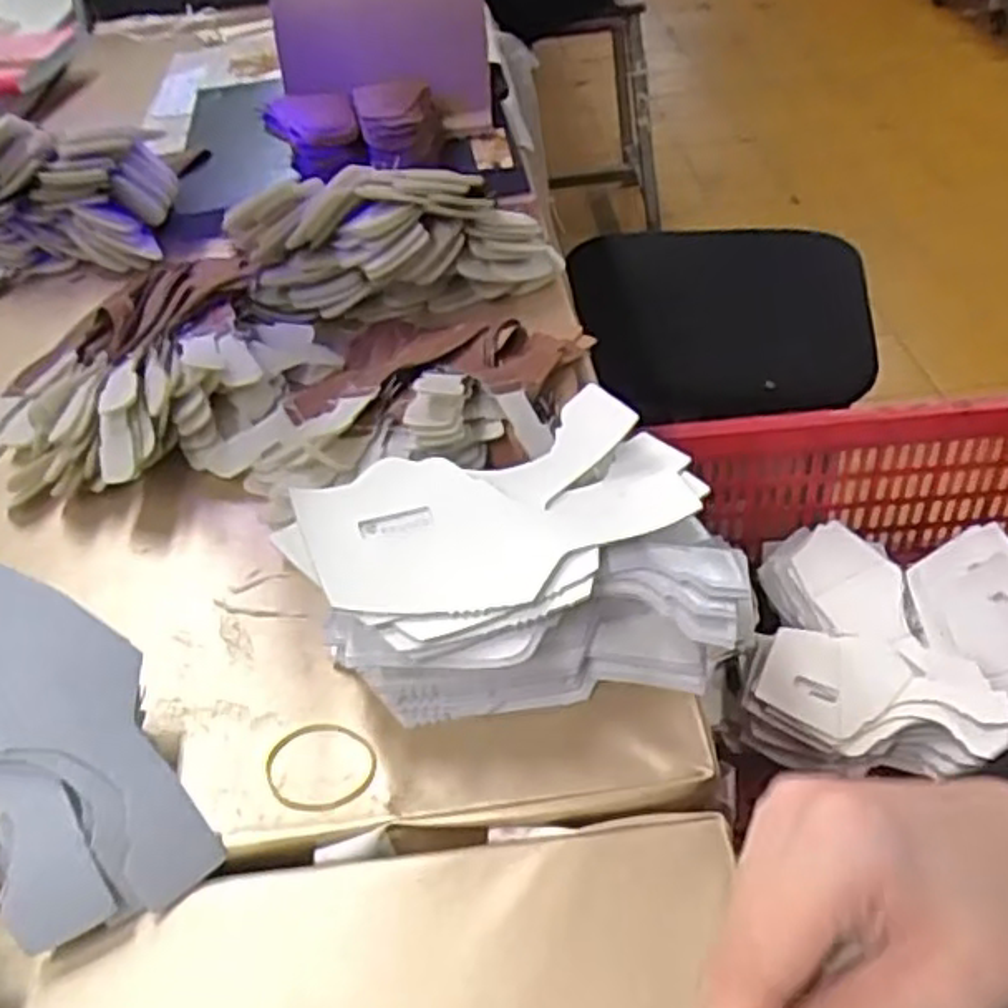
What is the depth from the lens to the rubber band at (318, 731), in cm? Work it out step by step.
Edges: (263, 766), (378, 766)
Actual size across the line of sight ≈ 5.1 cm
Size in pixels = 378 - 263 = 115 px
Focal length ≈ 950 px
Distance from the camera = focal length · actual size / size in pixels = 950 · 5.1 / 115 = 42.1 cm
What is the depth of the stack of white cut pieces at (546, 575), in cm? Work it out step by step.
Edges: (328, 627), (709, 492)
Actual size across the line of sight ≈ 19.3 cm
Size in pixels = √((709 - 328)² + (627 - 492)²) = 404 px
Distance from the camera = focal length · actual size / size in pixels = 950 · 19.3 / 404 = 45.4 cm
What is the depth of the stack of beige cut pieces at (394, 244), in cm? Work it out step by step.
Edges: (242, 259), (538, 223)
Actual size across the line of sight ≈ 20.9 cm
Size in pixels = √((538 - 242)² + (259 - 223)²) = 298 px
Distance from the camera = focal length · actual size / size in pixels = 950 · 20.9 / 298 = 66.6 cm
